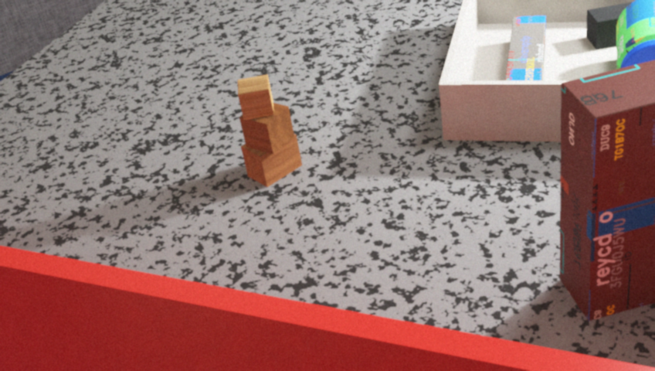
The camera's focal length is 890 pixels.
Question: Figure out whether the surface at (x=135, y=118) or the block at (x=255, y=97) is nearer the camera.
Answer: the block at (x=255, y=97)

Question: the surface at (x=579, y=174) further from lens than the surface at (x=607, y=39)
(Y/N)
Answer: N

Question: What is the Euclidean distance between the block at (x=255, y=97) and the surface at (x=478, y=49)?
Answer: around 38.0 centimetres

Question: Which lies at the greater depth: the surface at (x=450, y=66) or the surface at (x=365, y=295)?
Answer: the surface at (x=450, y=66)

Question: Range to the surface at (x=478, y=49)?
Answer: around 120.9 centimetres

